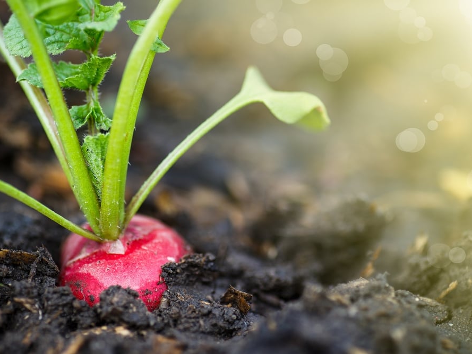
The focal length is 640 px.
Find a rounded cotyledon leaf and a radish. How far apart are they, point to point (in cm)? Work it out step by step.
Rounded cotyledon leaf: at (285, 102), depth ≈ 12.2 cm
Radish: at (122, 261), depth ≈ 12.3 cm
Difference in the image plane ≈ 4.4 cm
Depth difference = 12.3 − 12.2 = 0.1 cm
Straight-line distance = √(difference in the image plane² + depth difference²) = √(4.4² + 0.1²) = 4.4 cm
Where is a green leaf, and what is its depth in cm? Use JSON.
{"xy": [73, 72], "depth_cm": 12.3}
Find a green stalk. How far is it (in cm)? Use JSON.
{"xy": [20, 198], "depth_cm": 11.4}
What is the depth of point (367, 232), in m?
0.152
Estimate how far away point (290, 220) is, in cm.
17.0
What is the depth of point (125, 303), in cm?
11.2
